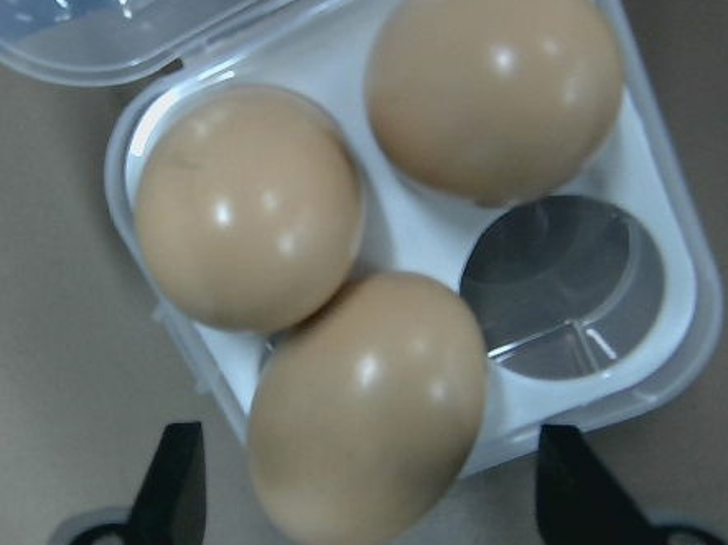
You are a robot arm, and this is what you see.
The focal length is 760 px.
the brown egg at pixel x=368, y=402 aperture needed - 53 mm
the egg tray depth value - 141 mm
